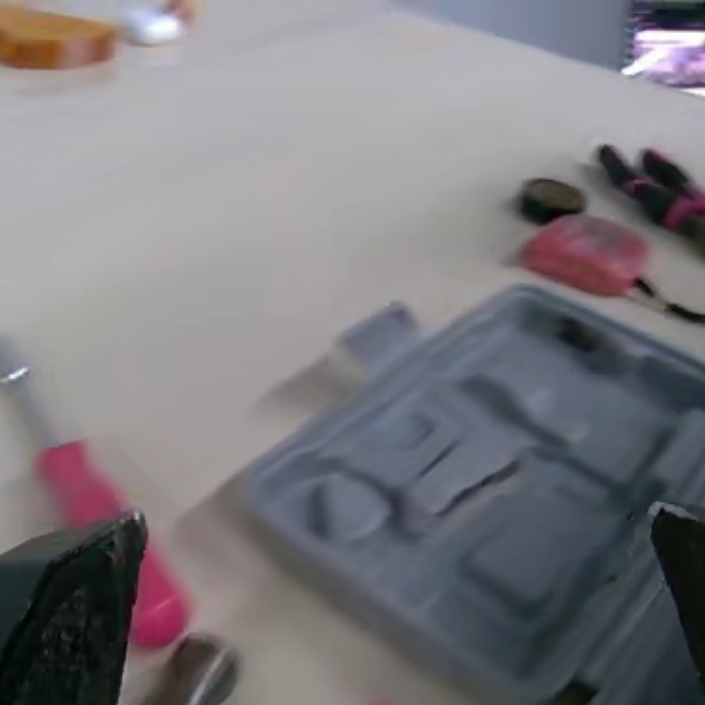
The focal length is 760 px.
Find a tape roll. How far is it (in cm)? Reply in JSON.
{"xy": [547, 199], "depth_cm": 45.0}
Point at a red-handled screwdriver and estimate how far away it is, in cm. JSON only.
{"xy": [85, 495], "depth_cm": 23.4}
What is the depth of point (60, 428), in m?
0.275
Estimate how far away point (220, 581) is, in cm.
23.5
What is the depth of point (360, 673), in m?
0.219
